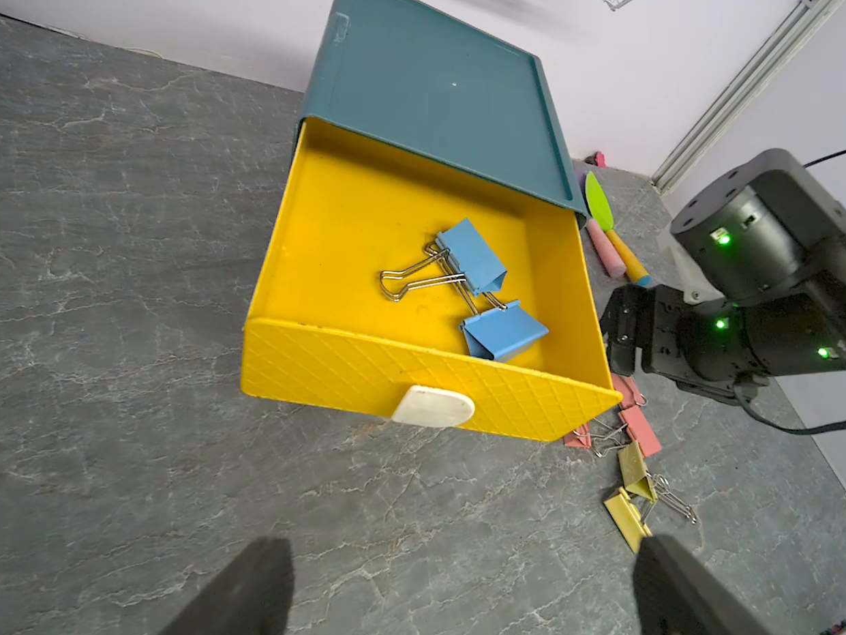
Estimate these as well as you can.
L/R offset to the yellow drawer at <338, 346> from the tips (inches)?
1.9 in to the left.

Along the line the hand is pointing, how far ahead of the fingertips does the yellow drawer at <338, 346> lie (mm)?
100 mm.

